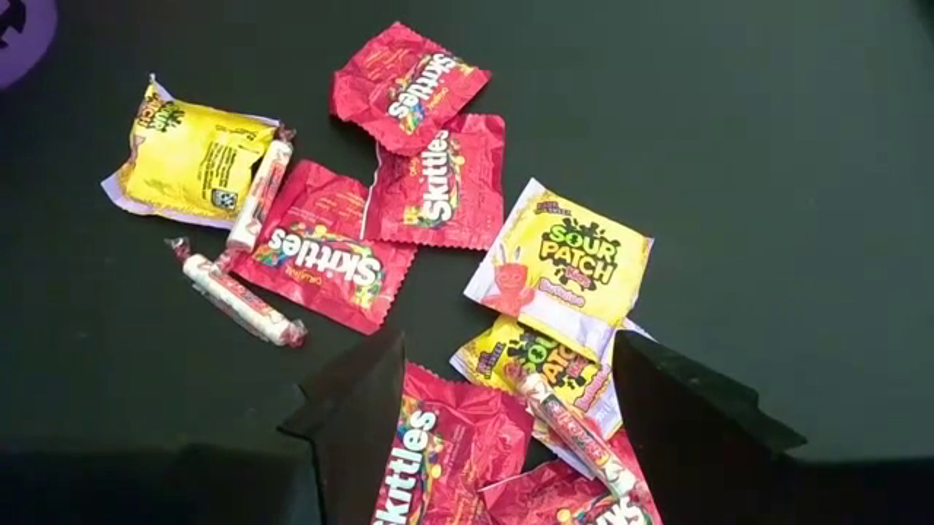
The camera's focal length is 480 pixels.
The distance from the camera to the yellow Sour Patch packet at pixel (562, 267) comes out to 23.3 cm.
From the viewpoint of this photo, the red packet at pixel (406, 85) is 26.8 cm away.
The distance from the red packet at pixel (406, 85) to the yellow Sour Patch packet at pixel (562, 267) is 13.6 cm.
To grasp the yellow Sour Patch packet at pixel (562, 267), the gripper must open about 7.5 cm.
